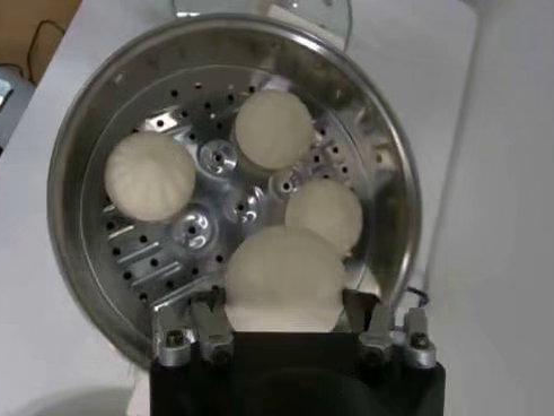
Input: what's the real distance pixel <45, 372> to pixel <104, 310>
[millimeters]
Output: 216 millimeters
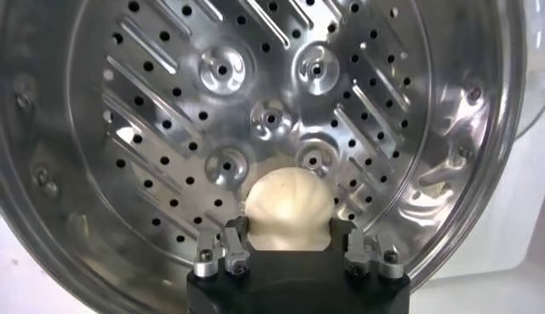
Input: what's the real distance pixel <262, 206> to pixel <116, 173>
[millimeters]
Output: 115 millimeters
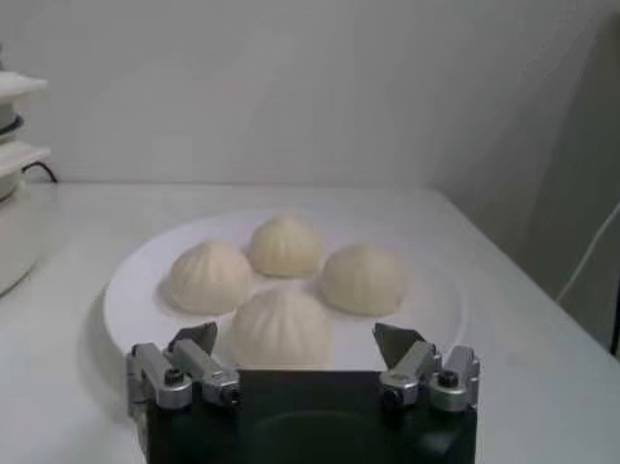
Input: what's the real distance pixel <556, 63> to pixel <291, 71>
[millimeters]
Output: 397 millimeters
